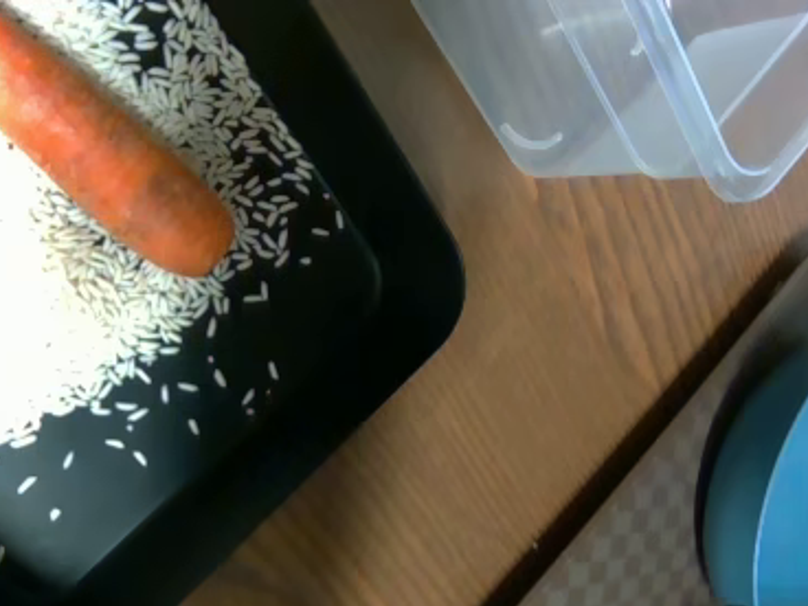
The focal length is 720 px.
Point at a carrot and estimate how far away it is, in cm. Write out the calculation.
Position in the image: (29, 88)
Edge pixels: (21, 148), (86, 75)
Span in pixels = √((86 − 21)² + (148 − 75)²) = 98 px
Actual span ≈ 2.6 cm
Depth = focal length × actual span / span in pixels = 720 × 2.6 / 98 = 19.1 cm
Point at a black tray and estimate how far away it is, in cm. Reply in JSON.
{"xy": [97, 574], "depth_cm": 23.3}
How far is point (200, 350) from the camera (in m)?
0.238
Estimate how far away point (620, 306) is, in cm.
33.3
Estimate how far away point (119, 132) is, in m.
0.190
